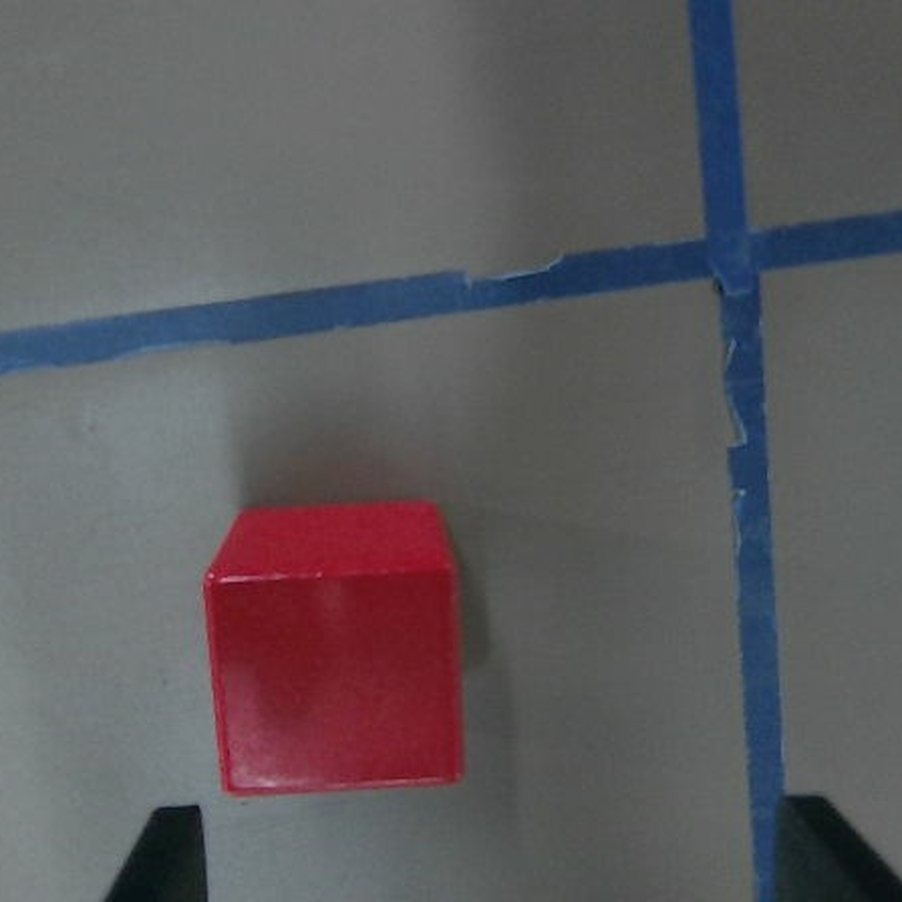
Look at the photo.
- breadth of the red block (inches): 1.9
